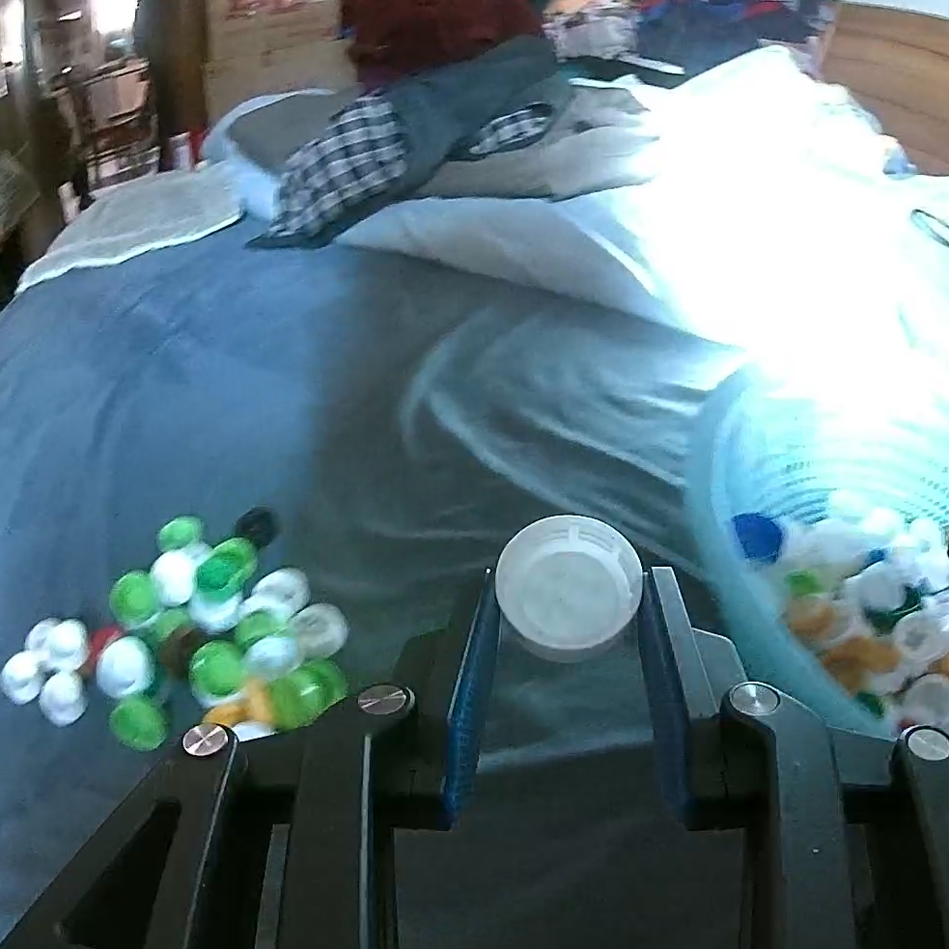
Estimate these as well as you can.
Measured across, the white bottle cap comes to 1 inch.
Between the white pillow and the white bottle cap, the one closer to the camera is the white bottle cap.
The depth of the blue bedsheet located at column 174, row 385 is 19 inches.
